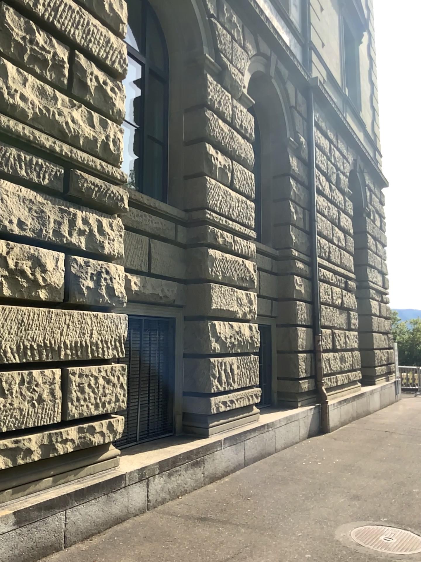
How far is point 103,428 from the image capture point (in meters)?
4.42

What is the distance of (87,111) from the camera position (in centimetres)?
474

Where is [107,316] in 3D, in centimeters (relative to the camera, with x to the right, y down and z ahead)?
(-101, 41, 460)

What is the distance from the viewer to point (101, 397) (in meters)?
4.43

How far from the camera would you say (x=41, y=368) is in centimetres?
385

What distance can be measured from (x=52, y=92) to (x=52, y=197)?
1.00 metres

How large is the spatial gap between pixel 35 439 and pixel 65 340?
83 centimetres

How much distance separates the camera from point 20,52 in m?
4.01

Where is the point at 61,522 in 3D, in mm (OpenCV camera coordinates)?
(-1196, 1995, 3752)

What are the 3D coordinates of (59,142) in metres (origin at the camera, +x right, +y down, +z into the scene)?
(-1.40, -1.23, 4.32)

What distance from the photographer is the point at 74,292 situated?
424 centimetres

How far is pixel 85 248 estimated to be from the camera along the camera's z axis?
4.45m

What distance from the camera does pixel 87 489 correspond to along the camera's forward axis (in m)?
3.98

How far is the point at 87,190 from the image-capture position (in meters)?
4.57
